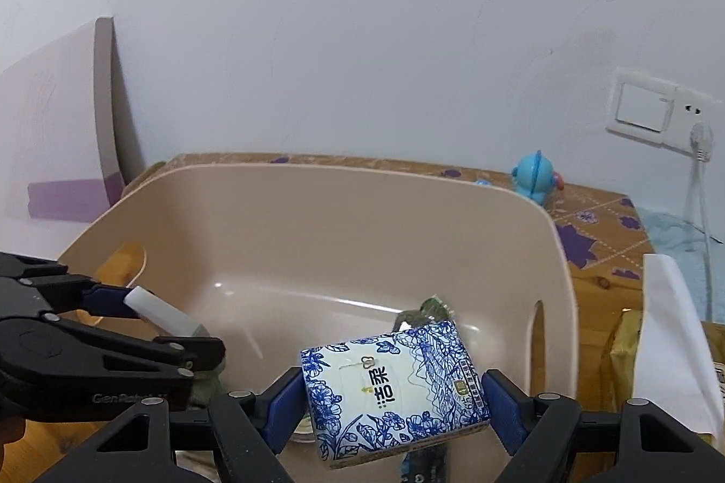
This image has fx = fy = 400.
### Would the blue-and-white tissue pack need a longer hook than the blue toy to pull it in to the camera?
no

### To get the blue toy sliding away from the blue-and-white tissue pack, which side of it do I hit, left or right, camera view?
left

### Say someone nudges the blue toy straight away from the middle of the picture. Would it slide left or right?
right

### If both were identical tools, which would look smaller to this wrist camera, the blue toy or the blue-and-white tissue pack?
the blue toy

